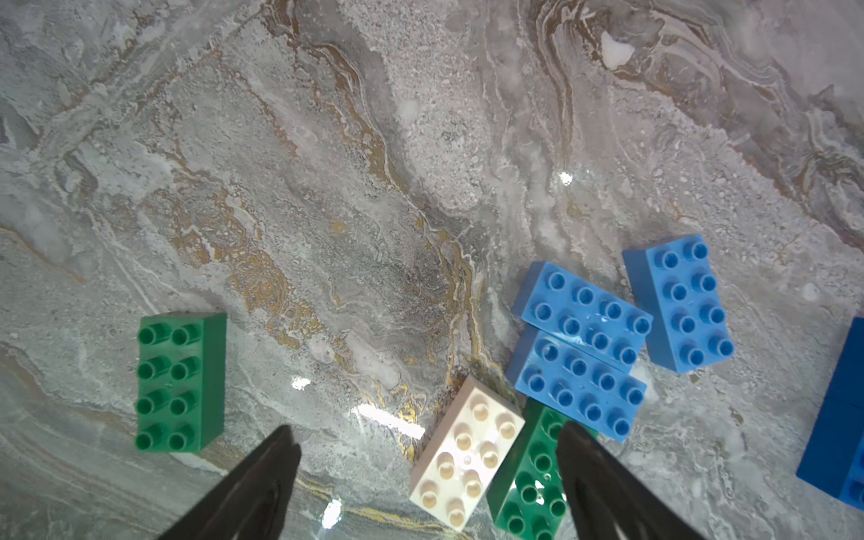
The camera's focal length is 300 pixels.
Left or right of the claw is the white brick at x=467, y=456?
Right, I think.
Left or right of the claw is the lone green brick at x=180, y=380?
Left, I think.
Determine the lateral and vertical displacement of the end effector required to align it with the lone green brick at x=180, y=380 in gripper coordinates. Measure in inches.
Go 4.8 inches left and 1.0 inches down.
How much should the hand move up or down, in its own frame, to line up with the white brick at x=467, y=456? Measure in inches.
It's 2.5 inches down.
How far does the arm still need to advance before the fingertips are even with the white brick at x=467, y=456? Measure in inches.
That'd be 1.4 inches.
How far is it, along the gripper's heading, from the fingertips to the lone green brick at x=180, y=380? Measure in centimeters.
Looks like 4.5 centimeters.
